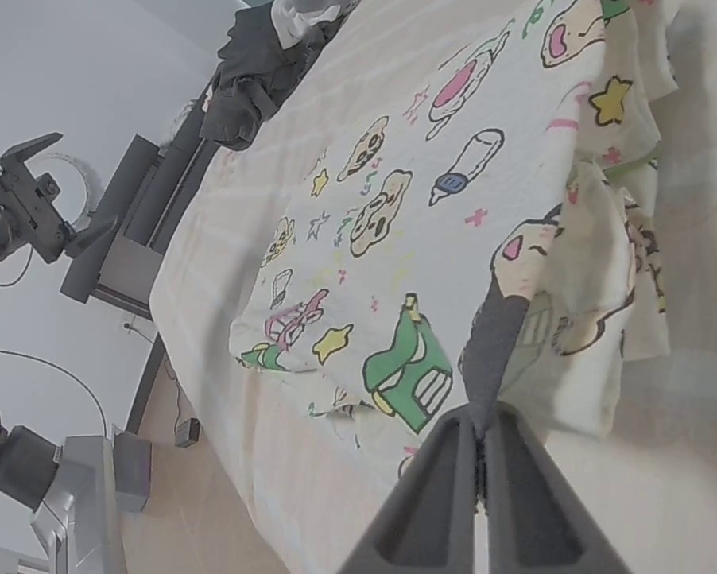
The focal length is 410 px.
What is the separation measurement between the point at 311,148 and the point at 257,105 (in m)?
0.375

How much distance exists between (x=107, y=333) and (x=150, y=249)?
2.107 ft

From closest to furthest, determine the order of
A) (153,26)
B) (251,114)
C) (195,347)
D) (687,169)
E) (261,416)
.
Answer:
(687,169)
(261,416)
(195,347)
(251,114)
(153,26)

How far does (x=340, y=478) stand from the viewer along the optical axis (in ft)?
0.755

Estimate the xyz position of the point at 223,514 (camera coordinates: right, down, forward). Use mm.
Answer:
(-515, 833, 1481)

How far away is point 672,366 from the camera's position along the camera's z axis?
0.355ft

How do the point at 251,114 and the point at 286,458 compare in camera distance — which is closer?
the point at 286,458

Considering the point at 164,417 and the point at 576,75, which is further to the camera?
the point at 164,417

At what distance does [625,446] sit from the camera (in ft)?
0.373

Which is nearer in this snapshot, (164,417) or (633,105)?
(633,105)

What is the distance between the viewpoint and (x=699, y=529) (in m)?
0.086

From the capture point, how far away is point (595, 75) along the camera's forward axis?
0.095 metres

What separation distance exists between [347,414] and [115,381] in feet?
9.952

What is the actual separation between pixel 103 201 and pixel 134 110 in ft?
1.995

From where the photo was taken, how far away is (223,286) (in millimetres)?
557

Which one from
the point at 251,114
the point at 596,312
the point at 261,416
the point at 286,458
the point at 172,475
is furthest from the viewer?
the point at 172,475

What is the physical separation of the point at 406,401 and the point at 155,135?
114.30 inches

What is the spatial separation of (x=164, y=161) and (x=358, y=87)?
7.655ft

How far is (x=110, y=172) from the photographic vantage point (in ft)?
8.214

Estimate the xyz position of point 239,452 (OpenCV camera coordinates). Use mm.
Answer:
(-101, 138, 347)

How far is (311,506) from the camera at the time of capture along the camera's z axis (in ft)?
0.804

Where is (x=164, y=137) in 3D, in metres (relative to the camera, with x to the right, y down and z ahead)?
(-1.306, -0.903, 2.546)

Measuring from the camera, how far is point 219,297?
0.554 meters
